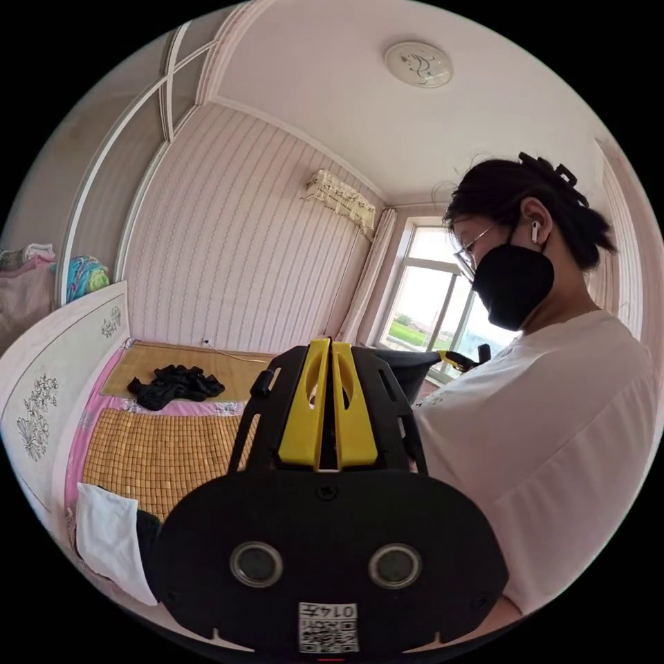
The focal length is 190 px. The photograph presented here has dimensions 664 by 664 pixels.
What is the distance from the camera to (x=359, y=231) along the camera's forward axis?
2530 mm

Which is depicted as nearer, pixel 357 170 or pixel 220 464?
pixel 220 464

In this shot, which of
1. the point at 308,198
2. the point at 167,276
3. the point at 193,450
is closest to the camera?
the point at 193,450

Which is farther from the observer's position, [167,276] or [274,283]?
[274,283]

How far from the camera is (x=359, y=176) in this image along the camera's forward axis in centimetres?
200.2

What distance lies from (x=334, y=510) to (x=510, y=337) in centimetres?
238.6

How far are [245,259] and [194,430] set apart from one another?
1.68 meters

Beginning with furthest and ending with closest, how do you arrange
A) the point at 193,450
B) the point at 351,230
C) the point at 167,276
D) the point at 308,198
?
the point at 351,230 → the point at 308,198 → the point at 167,276 → the point at 193,450

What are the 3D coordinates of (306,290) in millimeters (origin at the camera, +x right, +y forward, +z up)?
(-360, 2428, 628)

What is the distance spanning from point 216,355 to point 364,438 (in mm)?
2181

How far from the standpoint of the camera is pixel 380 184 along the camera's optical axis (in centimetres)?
211.3

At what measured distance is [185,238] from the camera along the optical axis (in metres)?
1.38

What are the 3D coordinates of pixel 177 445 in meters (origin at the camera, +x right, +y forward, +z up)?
(-0.834, 0.732, -0.560)

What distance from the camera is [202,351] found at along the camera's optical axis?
5.883ft

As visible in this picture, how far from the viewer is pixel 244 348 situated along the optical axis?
2200mm

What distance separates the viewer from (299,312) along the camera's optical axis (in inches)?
97.67

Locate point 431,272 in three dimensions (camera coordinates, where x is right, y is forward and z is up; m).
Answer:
(1.307, 2.344, 0.902)

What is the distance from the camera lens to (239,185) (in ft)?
4.72

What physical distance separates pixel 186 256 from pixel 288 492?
218.2cm

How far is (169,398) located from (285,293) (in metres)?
1.68

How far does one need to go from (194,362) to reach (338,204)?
234.8 centimetres

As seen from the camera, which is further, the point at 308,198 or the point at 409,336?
the point at 409,336

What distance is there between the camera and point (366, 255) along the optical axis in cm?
279.2
